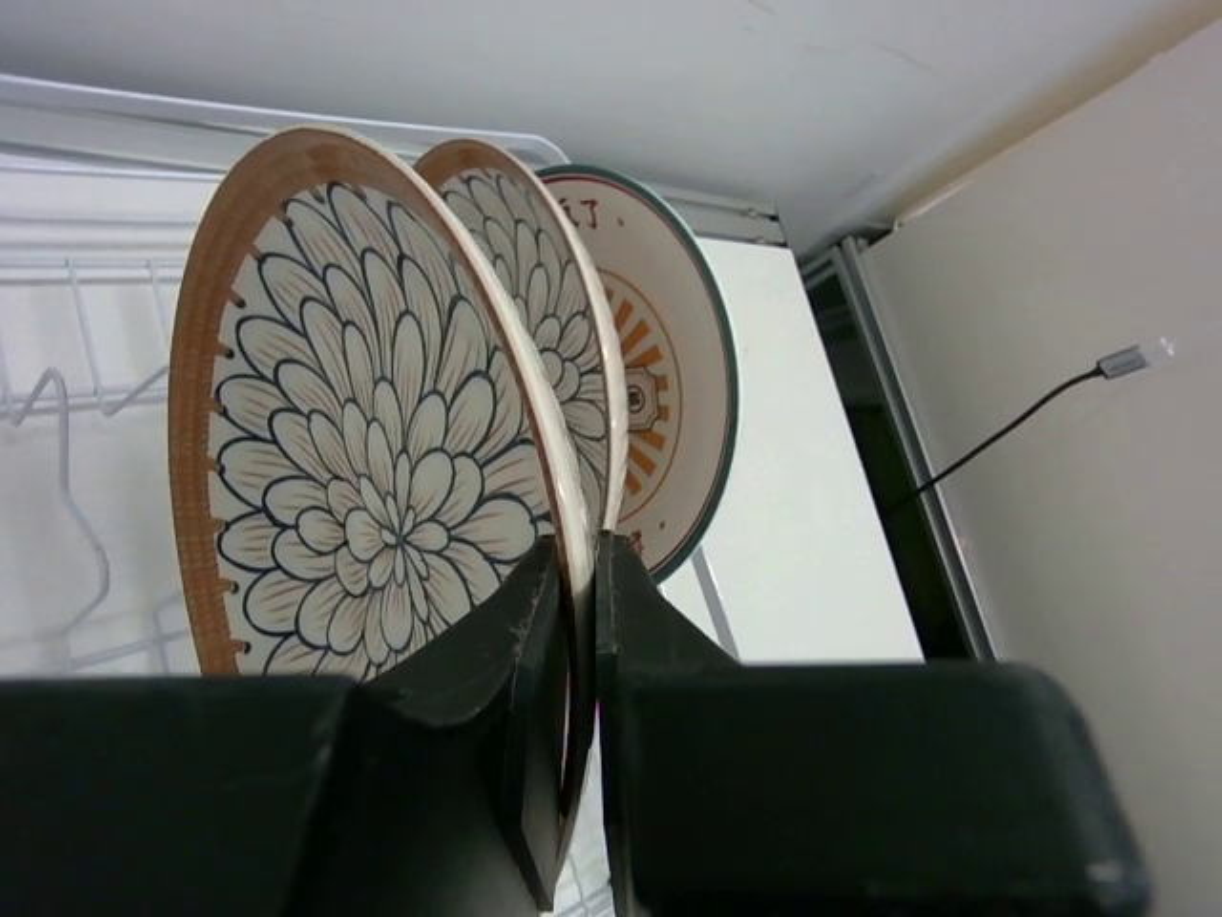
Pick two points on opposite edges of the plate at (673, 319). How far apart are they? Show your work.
Physical size ≈ 15.3 cm
Edges: (619, 177), (698, 539)
Size in pixels = √((698 − 619)² + (539 − 177)²) = 371 px
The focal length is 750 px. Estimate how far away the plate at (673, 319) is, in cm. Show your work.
Distance from the camera = focal length × physical size / size in pixels = 750 × 15.3 / 371 = 30.9 cm
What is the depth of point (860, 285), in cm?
87.1
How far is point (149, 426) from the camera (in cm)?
34.4
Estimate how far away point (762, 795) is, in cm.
3.0
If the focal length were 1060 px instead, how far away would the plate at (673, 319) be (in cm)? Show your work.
Distance from the camera = focal length × physical size / size in pixels = 1060 × 15.3 / 371 = 43.7 cm
